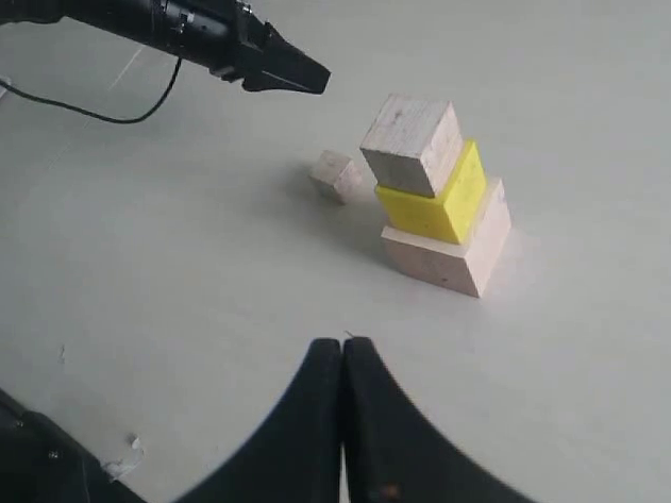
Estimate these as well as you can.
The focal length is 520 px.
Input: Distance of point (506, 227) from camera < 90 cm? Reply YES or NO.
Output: YES
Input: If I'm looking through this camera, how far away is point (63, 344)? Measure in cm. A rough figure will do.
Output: Close to 66 cm.
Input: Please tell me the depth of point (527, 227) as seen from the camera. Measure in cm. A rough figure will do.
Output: Close to 50 cm.
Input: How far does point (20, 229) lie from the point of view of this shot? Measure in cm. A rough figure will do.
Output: Maybe 81 cm.
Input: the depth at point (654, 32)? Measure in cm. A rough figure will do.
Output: 55 cm or so.
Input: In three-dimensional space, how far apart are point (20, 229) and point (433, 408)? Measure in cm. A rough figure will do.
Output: roughly 69 cm
